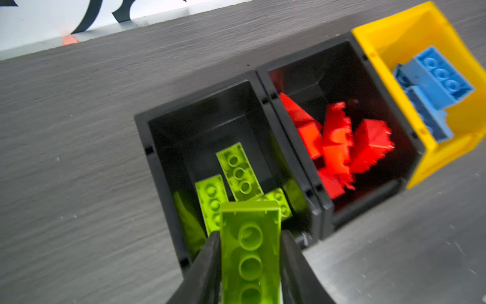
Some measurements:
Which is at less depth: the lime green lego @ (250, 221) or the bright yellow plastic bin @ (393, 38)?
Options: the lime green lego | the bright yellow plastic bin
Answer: the lime green lego
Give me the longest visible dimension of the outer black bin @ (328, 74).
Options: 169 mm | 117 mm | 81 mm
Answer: 169 mm
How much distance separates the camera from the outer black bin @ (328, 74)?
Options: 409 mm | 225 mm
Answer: 225 mm
